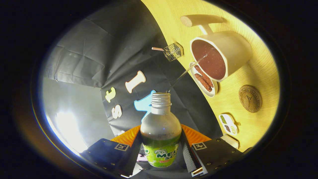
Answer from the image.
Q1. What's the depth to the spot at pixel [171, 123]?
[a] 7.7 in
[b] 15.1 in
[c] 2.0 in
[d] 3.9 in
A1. [d]

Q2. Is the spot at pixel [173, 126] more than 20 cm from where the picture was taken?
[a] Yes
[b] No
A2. [b]

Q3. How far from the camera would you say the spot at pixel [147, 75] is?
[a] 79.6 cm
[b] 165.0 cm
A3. [a]

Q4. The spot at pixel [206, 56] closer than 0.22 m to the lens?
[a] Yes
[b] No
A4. [a]

